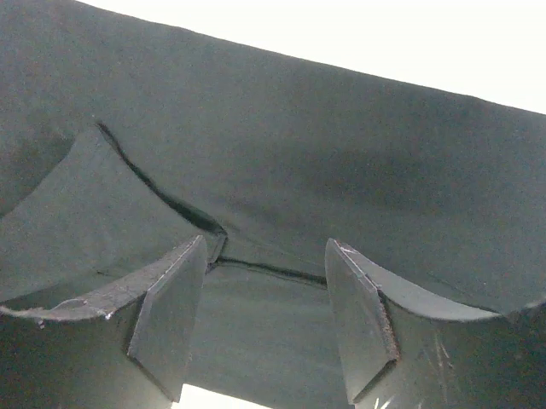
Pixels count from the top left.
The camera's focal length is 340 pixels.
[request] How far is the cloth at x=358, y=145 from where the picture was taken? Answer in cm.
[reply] 19.5
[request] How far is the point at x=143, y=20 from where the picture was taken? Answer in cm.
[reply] 19.2
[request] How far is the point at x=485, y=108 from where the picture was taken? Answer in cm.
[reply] 17.7
